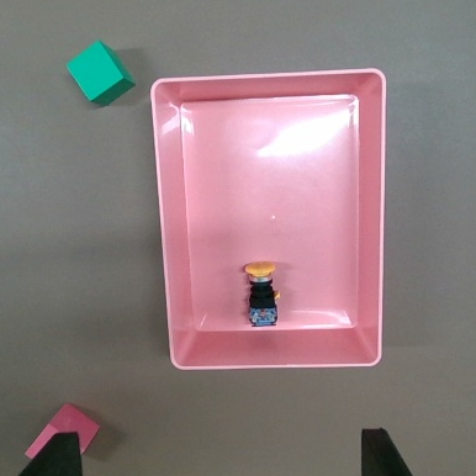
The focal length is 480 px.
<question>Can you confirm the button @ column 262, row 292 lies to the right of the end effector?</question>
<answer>yes</answer>
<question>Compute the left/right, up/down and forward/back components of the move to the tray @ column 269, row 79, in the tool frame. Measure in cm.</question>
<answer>You'd move 3.1 cm to the right, 21.1 cm up and 35.9 cm forward.</answer>
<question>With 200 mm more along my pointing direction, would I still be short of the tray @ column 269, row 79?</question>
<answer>yes</answer>
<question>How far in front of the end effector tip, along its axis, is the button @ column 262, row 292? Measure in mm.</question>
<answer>Something like 443 mm.</answer>
